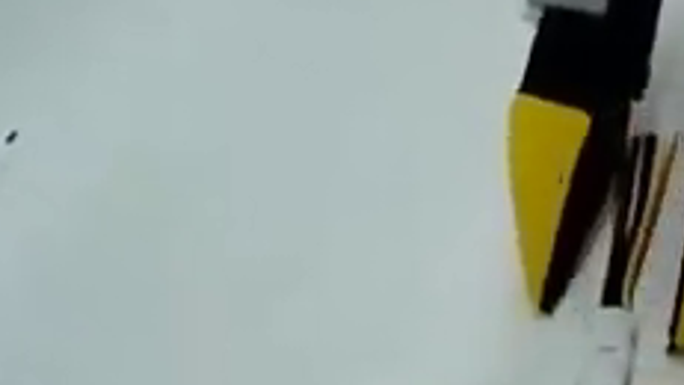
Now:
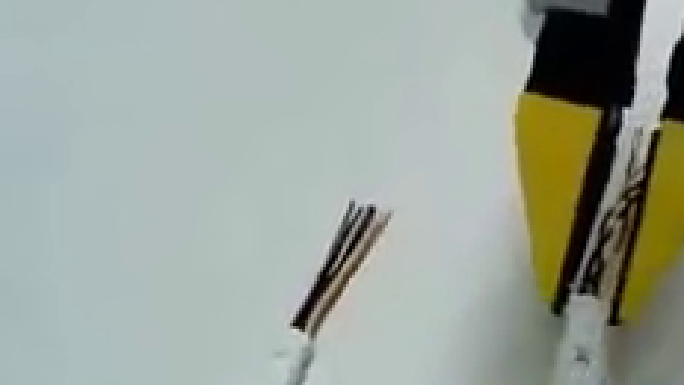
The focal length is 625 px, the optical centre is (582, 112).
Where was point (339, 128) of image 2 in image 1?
hidden
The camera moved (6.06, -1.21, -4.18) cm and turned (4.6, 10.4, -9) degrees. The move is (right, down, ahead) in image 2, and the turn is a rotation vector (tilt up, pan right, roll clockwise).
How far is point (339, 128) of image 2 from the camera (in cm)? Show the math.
In image 1: hidden, so can't triangulate
Estimated depth ≈ 26.1 cm
